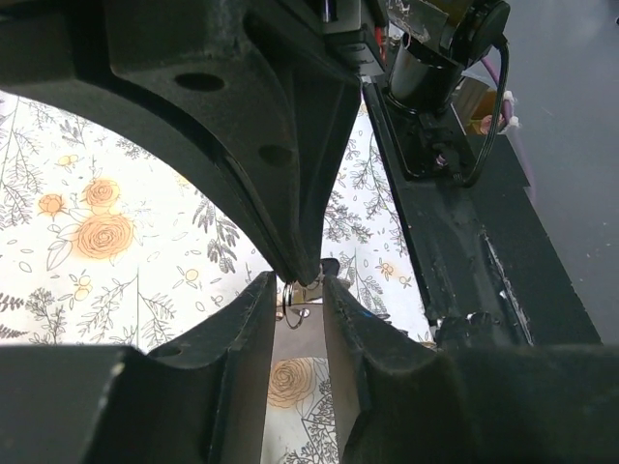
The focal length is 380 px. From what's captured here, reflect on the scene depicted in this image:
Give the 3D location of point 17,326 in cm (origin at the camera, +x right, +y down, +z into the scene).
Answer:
(-19.1, 6.1, 25.2)

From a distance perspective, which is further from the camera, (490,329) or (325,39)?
(490,329)

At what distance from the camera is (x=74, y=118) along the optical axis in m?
0.35

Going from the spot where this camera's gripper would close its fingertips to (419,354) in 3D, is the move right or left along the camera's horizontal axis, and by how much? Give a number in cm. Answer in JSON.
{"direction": "right", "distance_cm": 2.3}

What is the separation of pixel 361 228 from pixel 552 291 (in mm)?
155

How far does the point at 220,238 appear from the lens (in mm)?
295

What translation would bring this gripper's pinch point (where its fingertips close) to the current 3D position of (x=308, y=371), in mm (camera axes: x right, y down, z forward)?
(5, 72, 101)

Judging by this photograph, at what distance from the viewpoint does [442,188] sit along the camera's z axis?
0.34 m

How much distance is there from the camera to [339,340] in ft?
0.28

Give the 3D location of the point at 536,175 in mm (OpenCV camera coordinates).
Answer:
(219, -56, 350)

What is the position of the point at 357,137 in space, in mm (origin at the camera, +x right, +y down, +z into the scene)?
(52, -92, 358)

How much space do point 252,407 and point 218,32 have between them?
0.08 meters

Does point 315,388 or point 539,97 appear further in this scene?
point 539,97

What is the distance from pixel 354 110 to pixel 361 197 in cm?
18.7

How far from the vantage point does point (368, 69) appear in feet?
0.41

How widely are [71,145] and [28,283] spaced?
0.13m

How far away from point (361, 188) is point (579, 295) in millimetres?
191

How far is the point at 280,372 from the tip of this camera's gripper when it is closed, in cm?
12.4

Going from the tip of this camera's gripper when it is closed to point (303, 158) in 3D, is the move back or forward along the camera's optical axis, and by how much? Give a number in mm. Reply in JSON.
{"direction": "back", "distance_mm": 23}

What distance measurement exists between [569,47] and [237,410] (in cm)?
57.5

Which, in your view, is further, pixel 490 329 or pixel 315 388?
pixel 490 329

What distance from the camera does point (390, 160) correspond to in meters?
0.35

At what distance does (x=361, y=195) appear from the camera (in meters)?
0.32

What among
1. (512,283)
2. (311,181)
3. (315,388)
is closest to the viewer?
(311,181)

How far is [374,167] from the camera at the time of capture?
34.1cm

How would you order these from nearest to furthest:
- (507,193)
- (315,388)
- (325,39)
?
(325,39)
(315,388)
(507,193)

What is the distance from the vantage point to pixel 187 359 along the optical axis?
0.07 m
